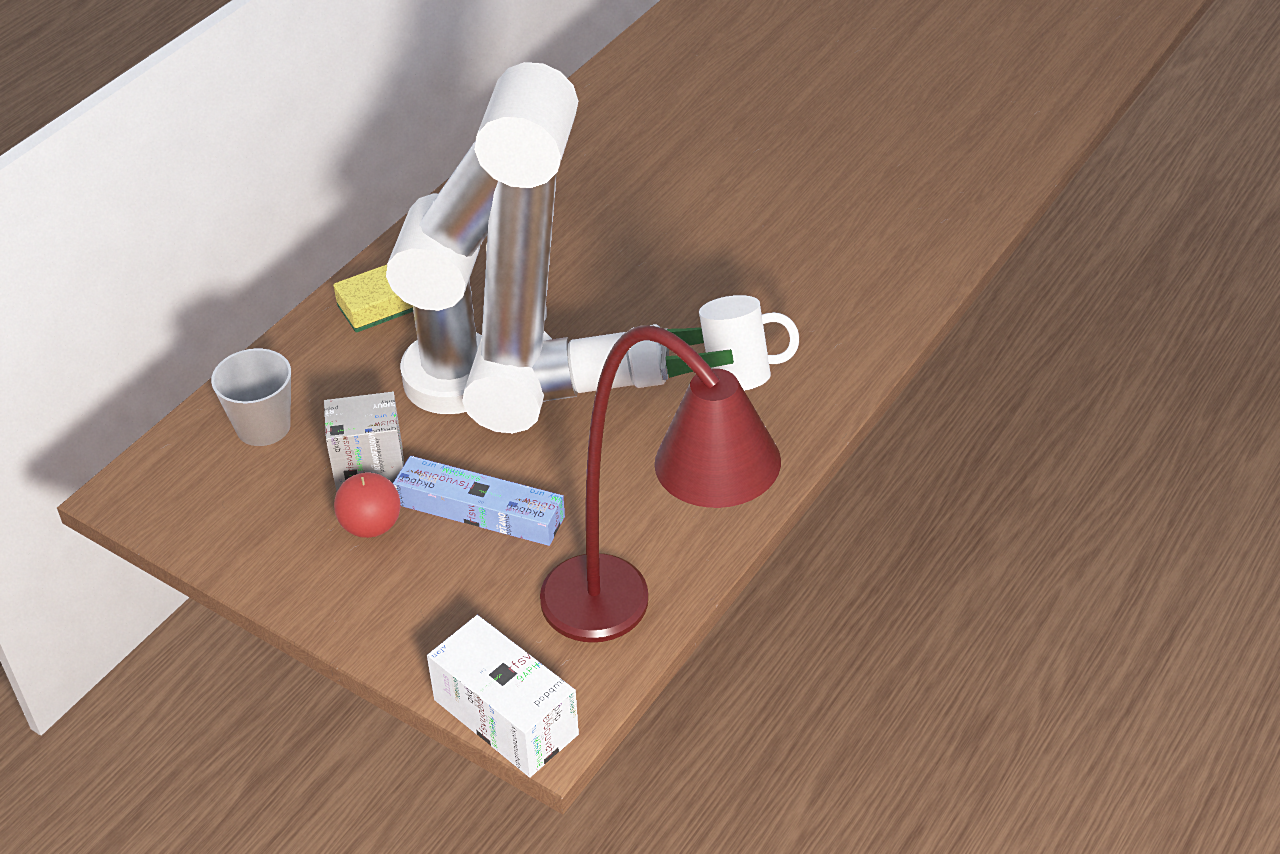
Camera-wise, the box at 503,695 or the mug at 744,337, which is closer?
box
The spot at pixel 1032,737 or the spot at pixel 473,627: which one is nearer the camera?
spot at pixel 473,627
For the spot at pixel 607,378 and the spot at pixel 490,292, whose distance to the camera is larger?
spot at pixel 490,292
